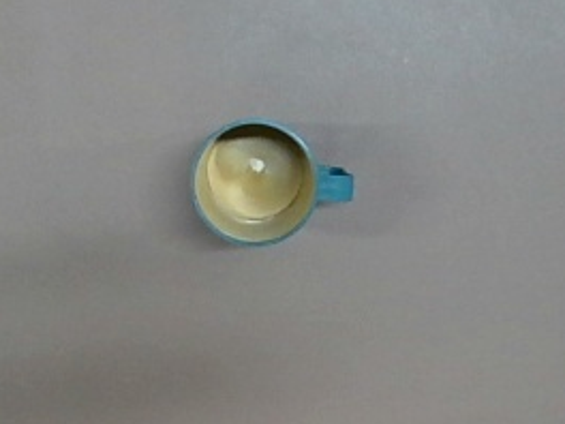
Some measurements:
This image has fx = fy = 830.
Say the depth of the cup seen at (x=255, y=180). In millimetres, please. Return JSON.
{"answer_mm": 623}

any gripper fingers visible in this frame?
No, none visible.

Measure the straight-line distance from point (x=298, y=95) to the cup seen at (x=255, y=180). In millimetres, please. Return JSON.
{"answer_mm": 70}

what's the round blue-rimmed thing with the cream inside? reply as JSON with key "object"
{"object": "mug"}

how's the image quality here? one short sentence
The image is soft and low-res, with dull lighting.

